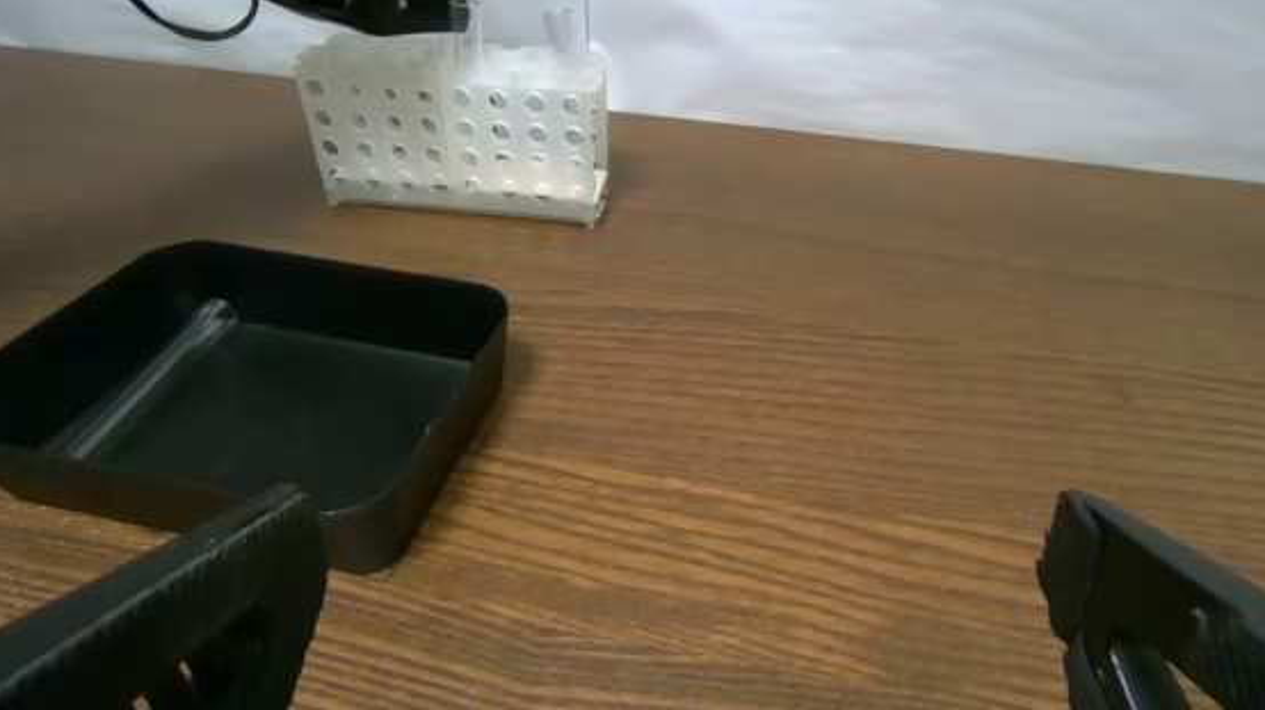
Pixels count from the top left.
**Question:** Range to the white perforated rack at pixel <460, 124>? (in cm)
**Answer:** 43.9

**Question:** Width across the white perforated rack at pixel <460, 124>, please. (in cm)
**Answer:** 10.3

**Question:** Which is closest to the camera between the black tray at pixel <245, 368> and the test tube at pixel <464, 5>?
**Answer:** black tray

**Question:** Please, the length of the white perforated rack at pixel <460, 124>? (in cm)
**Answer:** 18.2

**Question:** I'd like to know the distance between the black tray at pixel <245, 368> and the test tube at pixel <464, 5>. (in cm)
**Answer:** 22.7

